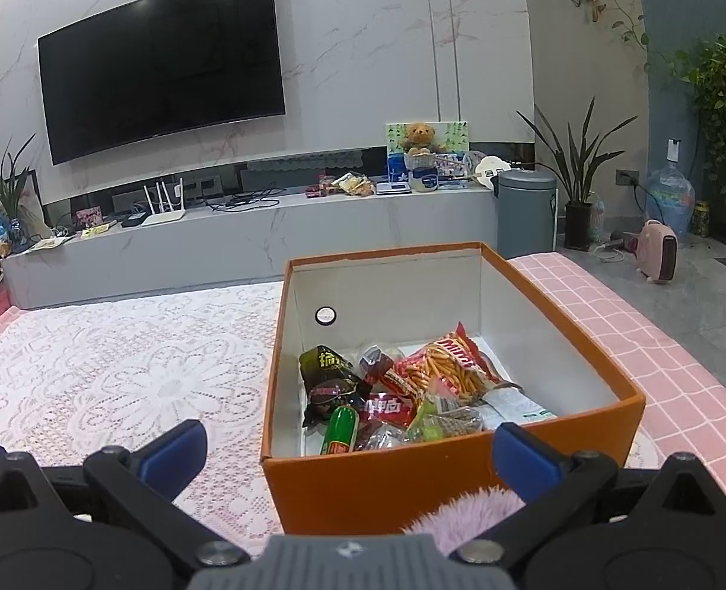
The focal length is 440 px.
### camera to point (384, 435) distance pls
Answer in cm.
33.5 cm.

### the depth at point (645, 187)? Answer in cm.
209.1 cm.

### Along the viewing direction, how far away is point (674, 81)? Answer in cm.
185.7 cm.

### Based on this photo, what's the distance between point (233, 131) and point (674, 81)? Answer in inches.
95.3 in.

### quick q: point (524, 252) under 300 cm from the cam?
Yes.

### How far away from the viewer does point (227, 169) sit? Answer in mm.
2031 mm.

